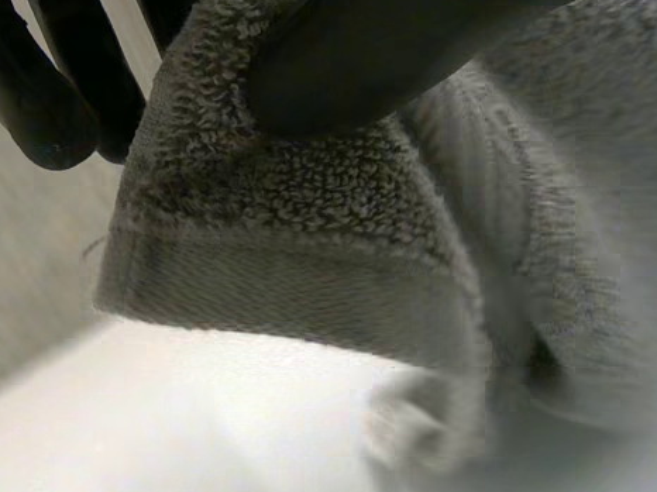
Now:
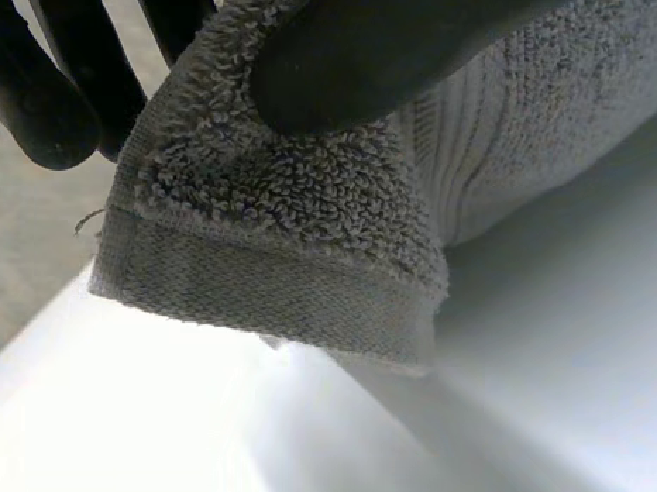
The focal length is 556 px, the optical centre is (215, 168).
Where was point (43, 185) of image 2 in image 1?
out of view
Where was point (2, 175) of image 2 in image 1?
out of view
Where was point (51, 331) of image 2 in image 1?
out of view
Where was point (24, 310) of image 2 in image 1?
out of view
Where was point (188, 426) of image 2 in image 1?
out of view
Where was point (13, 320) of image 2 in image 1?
out of view
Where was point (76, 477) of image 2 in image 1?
out of view
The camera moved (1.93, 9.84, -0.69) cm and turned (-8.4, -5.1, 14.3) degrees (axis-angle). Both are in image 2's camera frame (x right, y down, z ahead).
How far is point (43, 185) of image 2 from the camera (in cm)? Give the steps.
Same point in image 1: out of view, so can't triangulate
Depth by eye ≈ 70.6 cm
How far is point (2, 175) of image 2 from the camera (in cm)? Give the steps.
Same point in image 1: out of view, so can't triangulate
Depth by eye ≈ 68.9 cm
